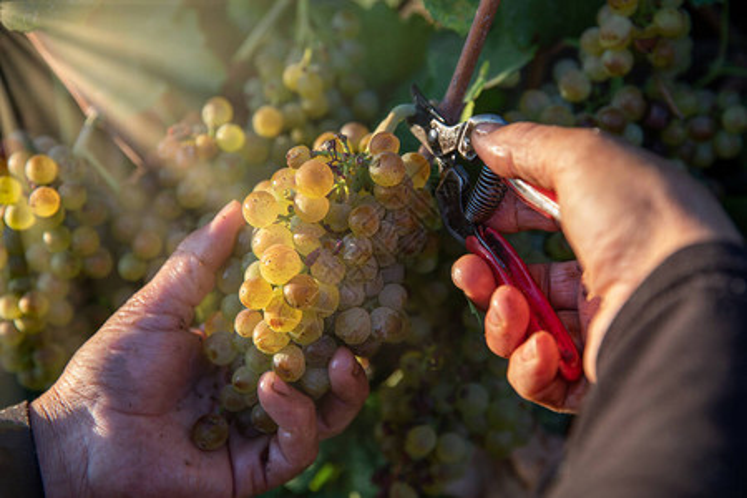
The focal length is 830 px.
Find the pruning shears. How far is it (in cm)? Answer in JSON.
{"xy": [482, 206], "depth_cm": 41.9}
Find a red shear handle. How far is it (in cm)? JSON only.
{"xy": [532, 292], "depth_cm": 41.8}
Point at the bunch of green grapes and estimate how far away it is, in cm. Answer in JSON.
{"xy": [322, 269], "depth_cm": 40.9}
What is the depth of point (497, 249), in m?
0.433
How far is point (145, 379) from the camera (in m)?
0.465
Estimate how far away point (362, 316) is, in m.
0.418
